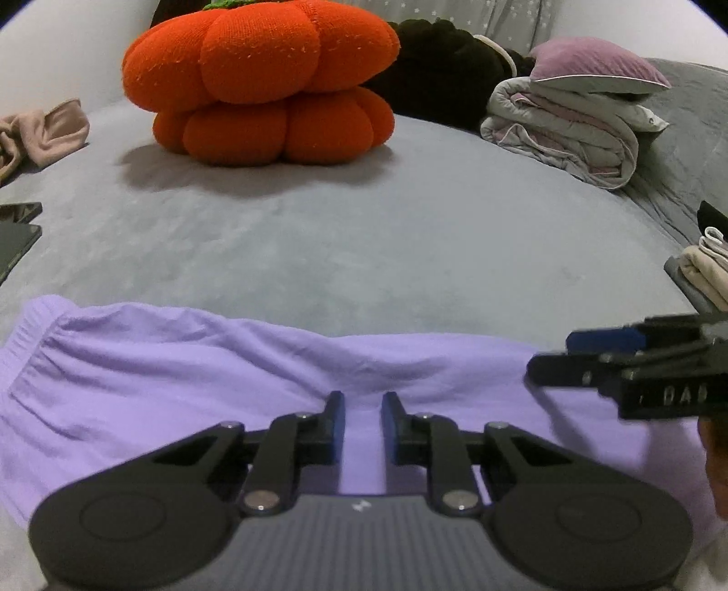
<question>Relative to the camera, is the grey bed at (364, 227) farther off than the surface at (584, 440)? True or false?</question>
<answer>true</answer>
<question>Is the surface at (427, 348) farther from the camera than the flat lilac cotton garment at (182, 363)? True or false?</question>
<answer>true</answer>
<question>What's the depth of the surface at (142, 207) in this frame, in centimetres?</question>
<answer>27.0</answer>
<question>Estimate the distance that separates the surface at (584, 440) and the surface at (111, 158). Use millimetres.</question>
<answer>645</answer>
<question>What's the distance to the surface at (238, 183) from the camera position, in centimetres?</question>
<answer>33.1</answer>
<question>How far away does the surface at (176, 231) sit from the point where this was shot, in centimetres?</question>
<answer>24.8</answer>
